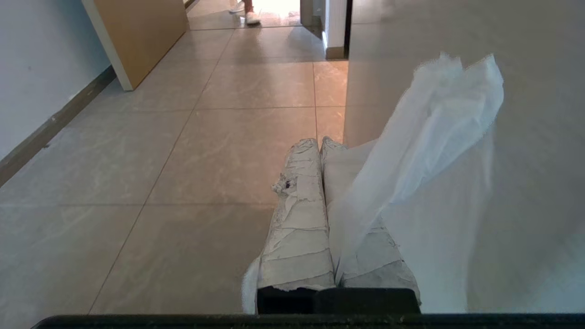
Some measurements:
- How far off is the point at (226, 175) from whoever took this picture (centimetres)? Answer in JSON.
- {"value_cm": 111}
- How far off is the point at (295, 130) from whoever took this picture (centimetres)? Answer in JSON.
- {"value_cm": 131}
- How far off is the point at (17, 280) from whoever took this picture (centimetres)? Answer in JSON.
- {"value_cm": 83}
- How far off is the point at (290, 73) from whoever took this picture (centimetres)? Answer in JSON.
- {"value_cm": 173}
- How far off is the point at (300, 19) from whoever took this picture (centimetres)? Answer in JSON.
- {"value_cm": 234}
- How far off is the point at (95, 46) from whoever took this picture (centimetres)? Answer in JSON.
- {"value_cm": 164}
